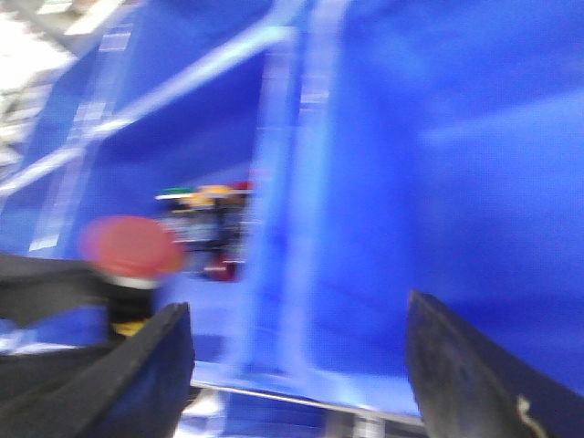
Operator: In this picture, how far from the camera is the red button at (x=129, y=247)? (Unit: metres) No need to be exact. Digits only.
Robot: 0.19
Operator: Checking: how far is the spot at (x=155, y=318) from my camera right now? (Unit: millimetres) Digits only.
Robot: 103
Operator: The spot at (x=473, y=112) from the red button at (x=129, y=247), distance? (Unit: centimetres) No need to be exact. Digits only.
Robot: 35
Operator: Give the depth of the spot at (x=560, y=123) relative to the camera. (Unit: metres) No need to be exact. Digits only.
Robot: 0.38
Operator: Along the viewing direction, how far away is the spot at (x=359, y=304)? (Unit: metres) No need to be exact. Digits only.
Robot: 0.31
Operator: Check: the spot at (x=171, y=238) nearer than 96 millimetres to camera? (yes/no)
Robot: no
